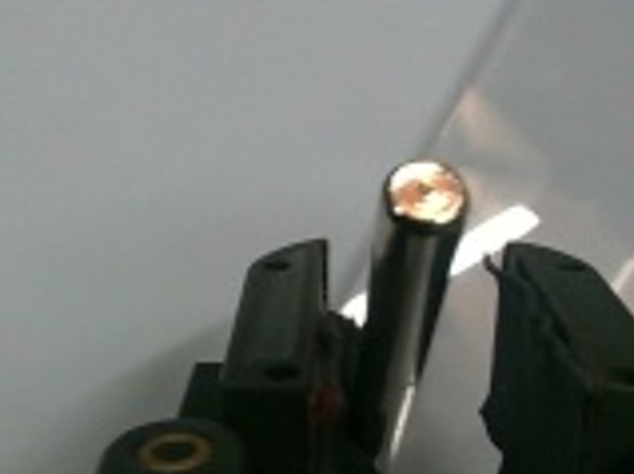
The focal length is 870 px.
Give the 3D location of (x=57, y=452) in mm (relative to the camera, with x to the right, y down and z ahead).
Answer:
(-36, 30, 119)

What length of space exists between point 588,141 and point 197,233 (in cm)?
7.1

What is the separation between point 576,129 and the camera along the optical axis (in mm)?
156

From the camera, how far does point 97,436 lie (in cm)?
12.0

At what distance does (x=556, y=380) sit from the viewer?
79 millimetres

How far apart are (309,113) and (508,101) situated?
0.04 meters

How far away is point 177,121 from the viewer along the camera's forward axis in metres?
0.15

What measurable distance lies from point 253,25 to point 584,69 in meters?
0.06

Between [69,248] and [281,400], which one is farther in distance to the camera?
[69,248]

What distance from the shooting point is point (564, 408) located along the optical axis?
76 millimetres

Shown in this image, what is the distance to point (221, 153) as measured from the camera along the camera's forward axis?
0.15 meters

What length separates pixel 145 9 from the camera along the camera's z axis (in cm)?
16.9

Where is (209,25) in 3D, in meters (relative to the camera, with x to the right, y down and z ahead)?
(-0.020, -0.040, 0.167)

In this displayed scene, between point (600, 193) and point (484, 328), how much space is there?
35 mm

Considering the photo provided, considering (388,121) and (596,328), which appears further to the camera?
(388,121)

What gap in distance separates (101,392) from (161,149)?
0.04 m

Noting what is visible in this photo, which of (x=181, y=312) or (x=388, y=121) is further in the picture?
(x=388, y=121)

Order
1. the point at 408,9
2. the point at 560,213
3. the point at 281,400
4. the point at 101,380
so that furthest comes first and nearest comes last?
the point at 408,9, the point at 560,213, the point at 101,380, the point at 281,400

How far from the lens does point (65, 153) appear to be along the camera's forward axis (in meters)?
0.15

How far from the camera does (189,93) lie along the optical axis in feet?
0.52

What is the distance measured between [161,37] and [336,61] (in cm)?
3.3

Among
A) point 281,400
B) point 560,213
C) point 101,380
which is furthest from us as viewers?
point 560,213

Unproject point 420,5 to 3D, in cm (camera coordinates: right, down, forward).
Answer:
(2.0, -4.5, 17.3)
